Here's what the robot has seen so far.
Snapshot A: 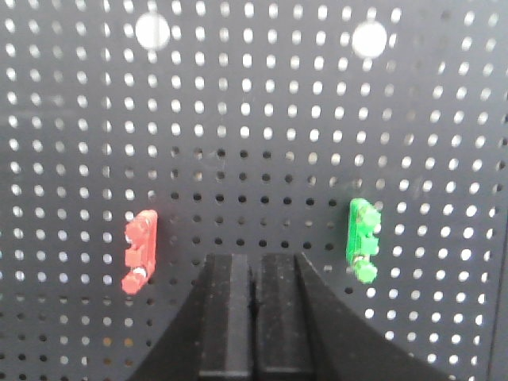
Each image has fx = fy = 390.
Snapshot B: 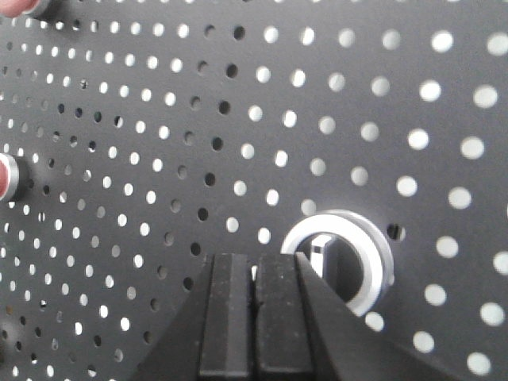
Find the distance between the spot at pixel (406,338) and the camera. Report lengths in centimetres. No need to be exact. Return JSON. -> {"value_cm": 14}
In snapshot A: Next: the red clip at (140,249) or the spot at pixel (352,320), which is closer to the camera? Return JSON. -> {"value": "spot at pixel (352,320)"}
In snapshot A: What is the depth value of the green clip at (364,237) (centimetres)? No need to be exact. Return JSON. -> {"value_cm": 26}
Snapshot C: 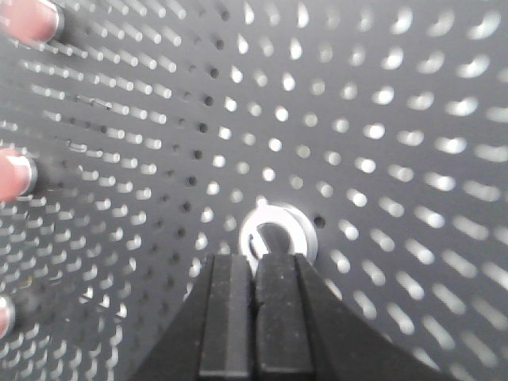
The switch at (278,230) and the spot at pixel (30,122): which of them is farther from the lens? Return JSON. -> {"value": "spot at pixel (30,122)"}
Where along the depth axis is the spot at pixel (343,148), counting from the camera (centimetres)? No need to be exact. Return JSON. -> {"value_cm": 20}
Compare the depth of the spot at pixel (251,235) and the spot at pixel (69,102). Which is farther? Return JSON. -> {"value": "spot at pixel (69,102)"}
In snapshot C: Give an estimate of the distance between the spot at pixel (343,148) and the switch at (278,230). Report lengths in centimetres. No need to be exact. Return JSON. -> {"value_cm": 5}
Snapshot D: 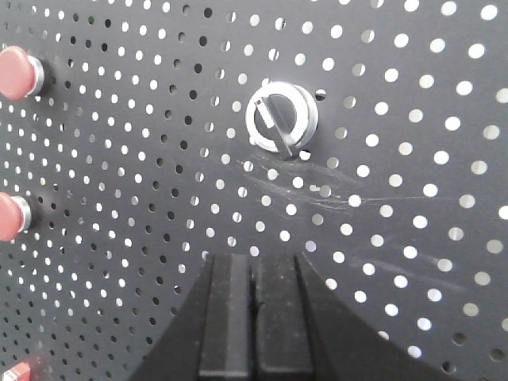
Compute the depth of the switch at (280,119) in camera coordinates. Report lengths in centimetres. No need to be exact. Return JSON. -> {"value_cm": 21}
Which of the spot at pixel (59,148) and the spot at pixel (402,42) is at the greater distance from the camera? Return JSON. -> {"value": "spot at pixel (59,148)"}
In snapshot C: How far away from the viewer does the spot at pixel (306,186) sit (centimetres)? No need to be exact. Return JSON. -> {"value_cm": 21}
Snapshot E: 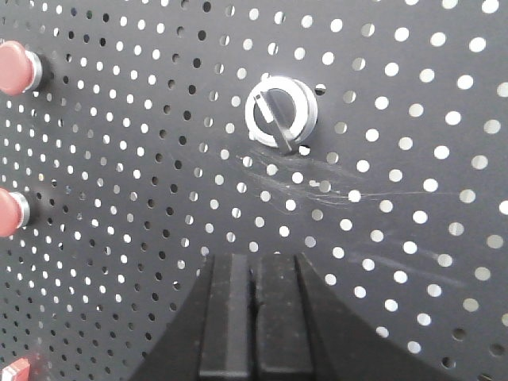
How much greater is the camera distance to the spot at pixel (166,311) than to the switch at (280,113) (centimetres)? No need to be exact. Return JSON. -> {"value_cm": 7}
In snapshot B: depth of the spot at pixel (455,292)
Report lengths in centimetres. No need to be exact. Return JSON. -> {"value_cm": 13}
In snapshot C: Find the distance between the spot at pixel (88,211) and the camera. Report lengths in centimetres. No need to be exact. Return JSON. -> {"value_cm": 28}
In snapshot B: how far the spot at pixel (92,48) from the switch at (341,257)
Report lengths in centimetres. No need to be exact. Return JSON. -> {"value_cm": 17}
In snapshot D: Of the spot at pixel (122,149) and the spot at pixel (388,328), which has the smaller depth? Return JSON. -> {"value": "spot at pixel (388,328)"}
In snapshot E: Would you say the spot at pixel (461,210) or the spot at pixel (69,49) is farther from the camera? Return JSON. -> {"value": "spot at pixel (69,49)"}
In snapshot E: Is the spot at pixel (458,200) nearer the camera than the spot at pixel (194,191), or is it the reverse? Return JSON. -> {"value": "spot at pixel (458,200)"}
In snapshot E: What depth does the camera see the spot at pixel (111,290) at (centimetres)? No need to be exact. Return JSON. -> {"value_cm": 30}
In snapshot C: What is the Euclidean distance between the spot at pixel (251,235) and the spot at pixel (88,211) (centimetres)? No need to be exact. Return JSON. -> {"value_cm": 14}
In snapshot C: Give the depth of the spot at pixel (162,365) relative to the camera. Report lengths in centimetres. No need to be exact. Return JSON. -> {"value_cm": 7}
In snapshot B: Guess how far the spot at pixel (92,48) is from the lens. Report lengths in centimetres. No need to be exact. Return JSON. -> {"value_cm": 22}
